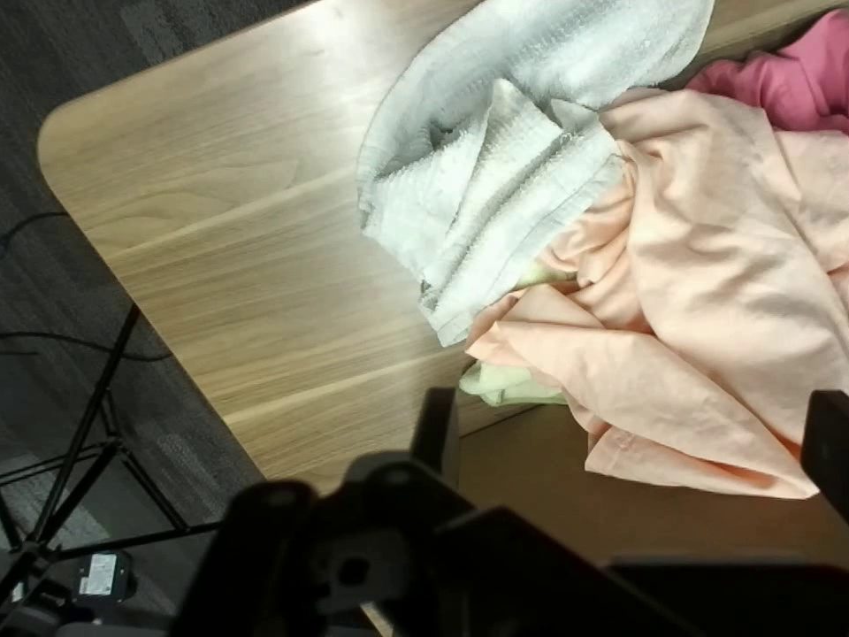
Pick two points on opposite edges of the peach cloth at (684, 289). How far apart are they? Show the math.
Real span ≈ 26.2 cm
Endpoints: (626, 478), (742, 104)
Span in pixels = sqrt((742 - 626)^2 + (478 - 104)^2) = 392 px
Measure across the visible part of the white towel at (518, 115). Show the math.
Real span ≈ 15.2 cm
Endpoints: (437, 37), (600, 194)
Span in pixels = sqrt((600 - 437)^2 + (194 - 37)^2) = 226 px
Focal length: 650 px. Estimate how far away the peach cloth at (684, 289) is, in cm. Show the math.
Depth = focal length * real span / span in pixels = 650 * 26.2 / 392 = 43.4 cm
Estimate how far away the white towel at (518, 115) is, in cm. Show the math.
Depth = focal length * real span / span in pixels = 650 * 15.2 / 226 = 43.7 cm
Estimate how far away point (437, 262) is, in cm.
47.9
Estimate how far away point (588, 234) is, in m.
0.440
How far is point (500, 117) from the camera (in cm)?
41.8
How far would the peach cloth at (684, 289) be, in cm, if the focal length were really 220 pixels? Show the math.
Depth = focal length * real span / span in pixels = 220 * 26.2 / 392 = 14.7 cm
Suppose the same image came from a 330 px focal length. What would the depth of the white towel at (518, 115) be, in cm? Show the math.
Depth = focal length * real span / span in pixels = 330 * 15.2 / 226 = 22.2 cm
